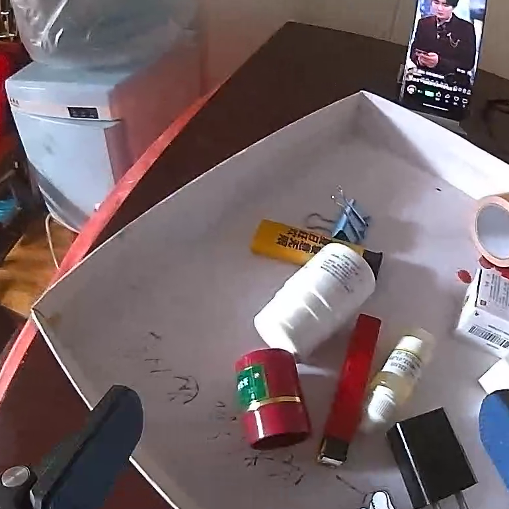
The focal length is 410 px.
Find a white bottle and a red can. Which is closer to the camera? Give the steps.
White bottle: at (328, 291), depth ≈ 19.5 cm
Red can: at (269, 383), depth ≈ 17.2 cm
Compare the depths: 17.2 < 19.5
Answer: red can
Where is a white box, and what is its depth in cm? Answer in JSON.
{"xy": [155, 314], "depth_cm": 21.4}
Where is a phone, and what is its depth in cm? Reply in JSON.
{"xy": [453, 1], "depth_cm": 31.7}
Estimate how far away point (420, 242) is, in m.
0.274
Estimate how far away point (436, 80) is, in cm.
35.3
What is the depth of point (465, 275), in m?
0.261
